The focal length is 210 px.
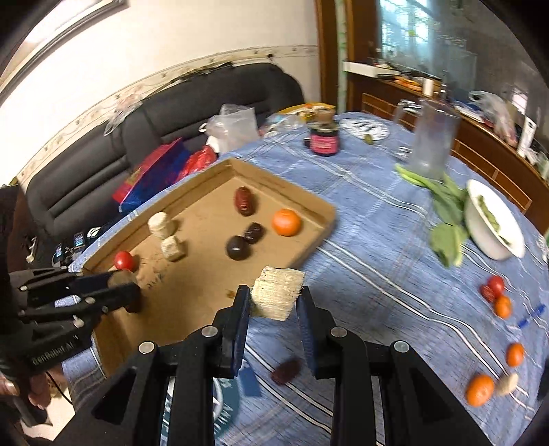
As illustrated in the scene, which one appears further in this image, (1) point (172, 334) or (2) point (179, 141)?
(2) point (179, 141)

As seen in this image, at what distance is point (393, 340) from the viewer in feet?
0.525

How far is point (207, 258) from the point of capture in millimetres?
242

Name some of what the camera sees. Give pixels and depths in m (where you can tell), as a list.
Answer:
- black sofa [102, 161]: 0.745 m
- white bowl [494, 219]
- dark jar [324, 140]: 0.343 m
- glass jug [432, 144]
- tray [322, 219]
- loose red date [286, 370]: 0.151 m

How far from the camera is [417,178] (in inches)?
11.50

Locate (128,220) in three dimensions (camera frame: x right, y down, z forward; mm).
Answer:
(-242, -27, 297)

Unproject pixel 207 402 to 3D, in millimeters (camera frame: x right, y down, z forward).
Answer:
(-19, 49, 46)

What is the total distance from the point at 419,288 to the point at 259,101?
3.856ft

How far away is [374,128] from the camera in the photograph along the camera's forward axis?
42.5 centimetres

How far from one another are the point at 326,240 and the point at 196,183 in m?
0.211

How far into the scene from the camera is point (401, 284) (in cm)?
19.8

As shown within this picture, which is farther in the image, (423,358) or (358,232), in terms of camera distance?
(358,232)

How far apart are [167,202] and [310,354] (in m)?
0.290

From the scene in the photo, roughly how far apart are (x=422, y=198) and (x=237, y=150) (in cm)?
35.3

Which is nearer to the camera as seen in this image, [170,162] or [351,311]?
[351,311]

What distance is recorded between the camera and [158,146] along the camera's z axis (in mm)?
858

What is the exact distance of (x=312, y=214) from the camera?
0.257 metres

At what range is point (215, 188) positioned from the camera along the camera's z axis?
1.089 ft
